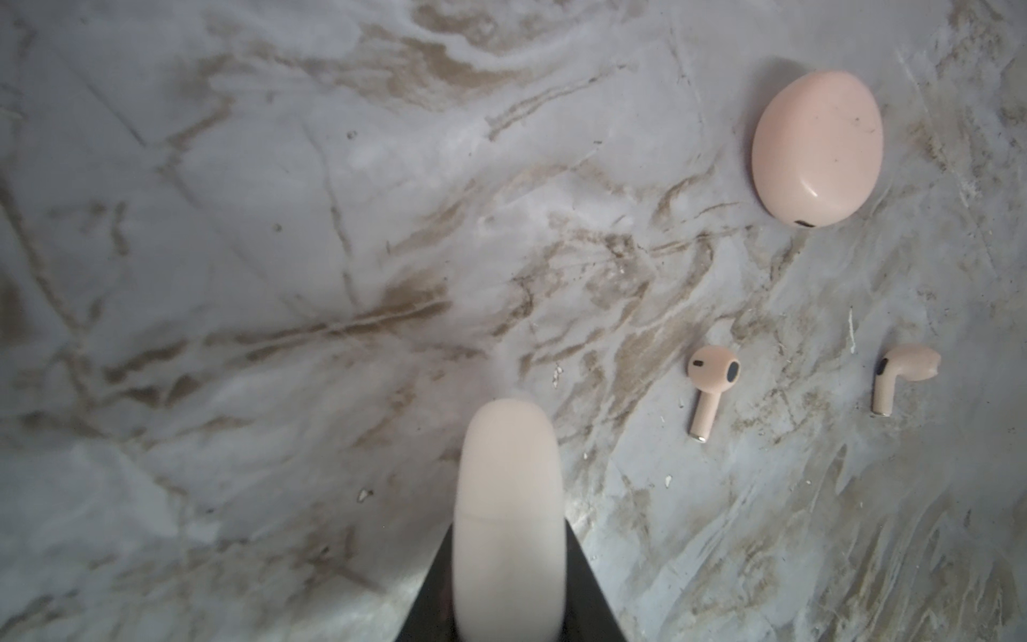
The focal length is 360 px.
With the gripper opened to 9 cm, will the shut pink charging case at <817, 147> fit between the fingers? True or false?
true
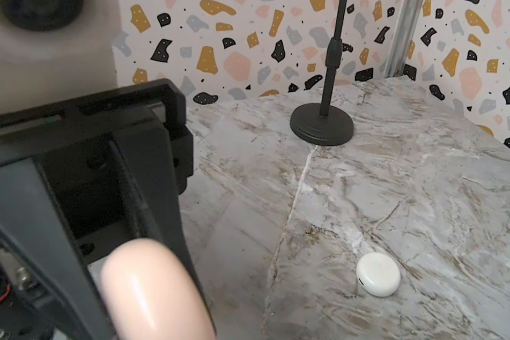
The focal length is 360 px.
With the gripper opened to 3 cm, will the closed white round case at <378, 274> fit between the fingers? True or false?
false
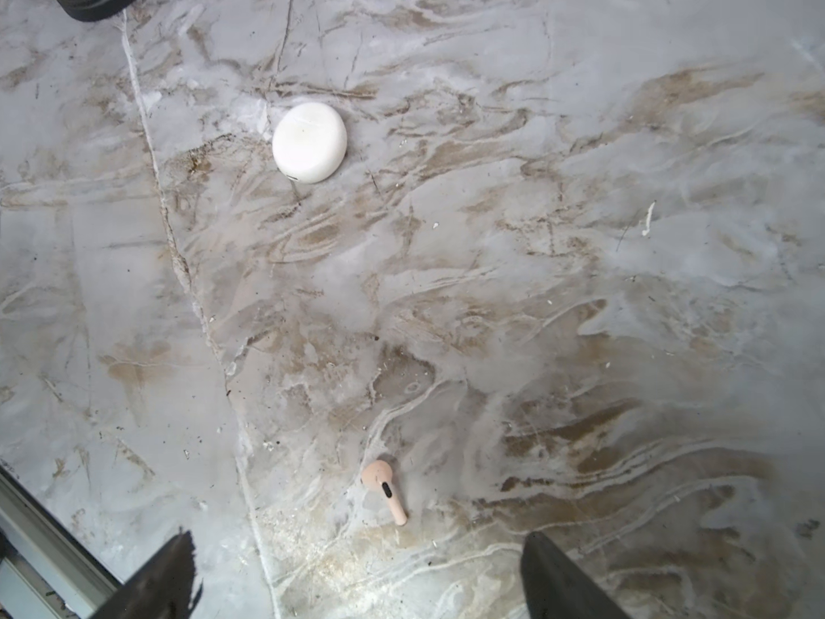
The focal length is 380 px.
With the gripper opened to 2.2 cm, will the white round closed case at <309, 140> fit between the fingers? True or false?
false
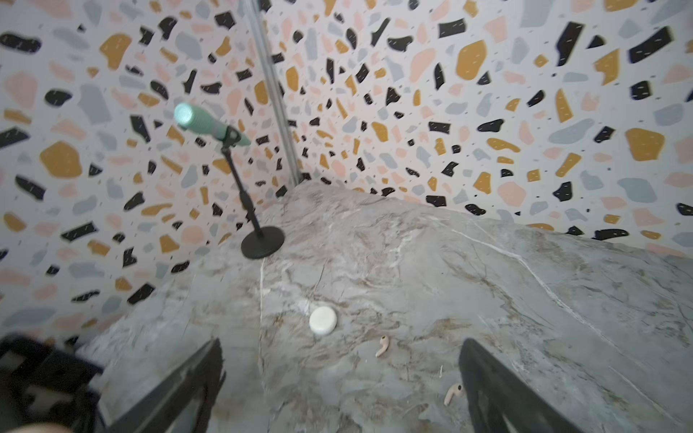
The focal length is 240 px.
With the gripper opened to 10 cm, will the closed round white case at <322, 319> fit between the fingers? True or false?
true
